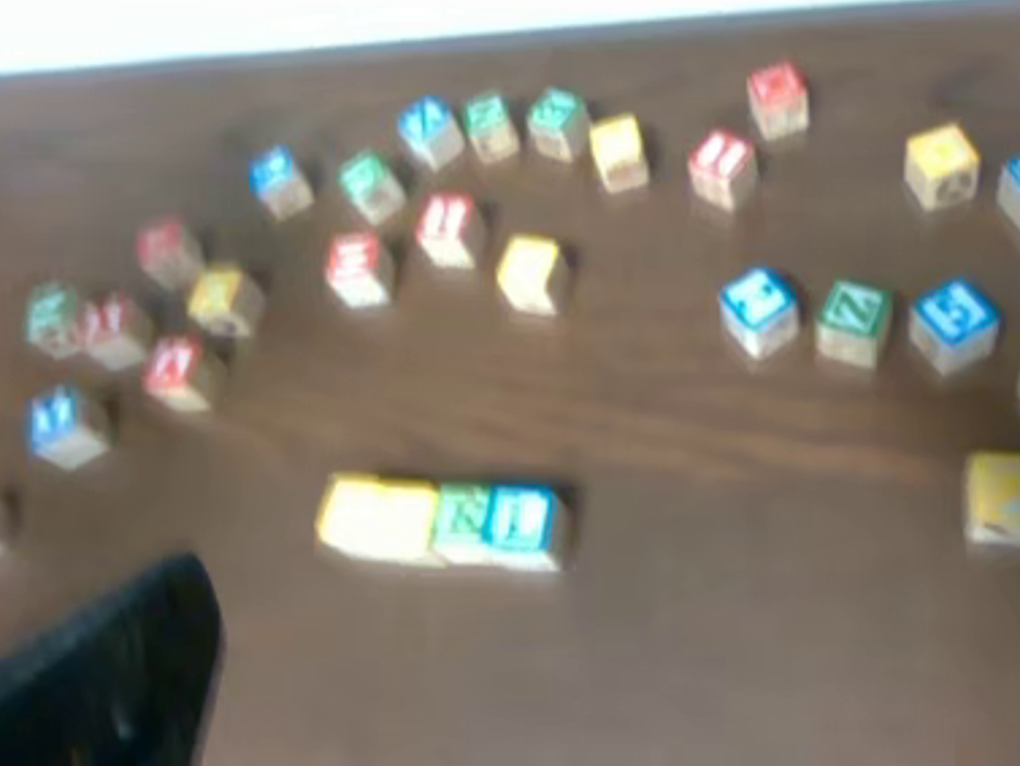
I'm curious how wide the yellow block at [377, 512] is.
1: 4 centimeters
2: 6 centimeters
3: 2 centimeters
1: 4 centimeters
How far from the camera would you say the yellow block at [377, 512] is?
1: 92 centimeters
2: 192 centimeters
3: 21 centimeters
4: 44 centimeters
4: 44 centimeters
